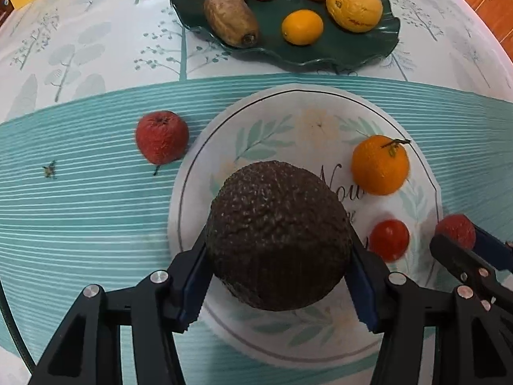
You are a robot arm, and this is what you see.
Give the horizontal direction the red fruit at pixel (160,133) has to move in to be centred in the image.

right

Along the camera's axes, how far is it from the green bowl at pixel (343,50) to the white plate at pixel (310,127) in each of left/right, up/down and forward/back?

3.6 cm to the left, 7.6 cm down and 2.1 cm back

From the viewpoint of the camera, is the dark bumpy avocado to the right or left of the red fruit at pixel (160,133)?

right

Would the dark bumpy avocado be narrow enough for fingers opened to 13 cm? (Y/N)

Y

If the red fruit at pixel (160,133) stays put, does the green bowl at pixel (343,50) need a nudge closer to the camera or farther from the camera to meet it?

closer

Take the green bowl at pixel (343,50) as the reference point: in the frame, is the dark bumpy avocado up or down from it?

down

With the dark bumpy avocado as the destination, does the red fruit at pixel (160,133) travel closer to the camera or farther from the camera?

closer

